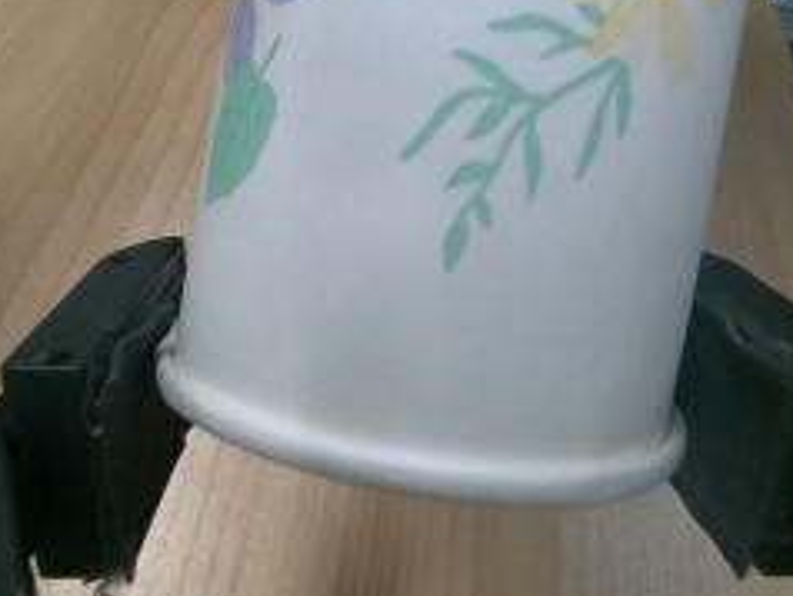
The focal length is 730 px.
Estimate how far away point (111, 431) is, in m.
0.07
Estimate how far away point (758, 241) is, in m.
0.21
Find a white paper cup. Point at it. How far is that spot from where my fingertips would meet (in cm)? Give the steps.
Where the fingertips would meet: at (431, 312), depth ~ 11.2 cm
White paper cup: at (428, 341), depth ~ 6.0 cm
Ahead = object depth - fingertip depth = 6.0 - 11.2 = -5.2 cm
Right of the fingertips ~ -0.5 cm
Down from the fingertips ~ 0.1 cm
Distance = sqrt(ahead**2 + right**2 + down**2) = sqrt((-5.2)**2 + (-0.5)**2 + 0.1**2) = 5.2 cm
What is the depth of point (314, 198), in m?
0.06
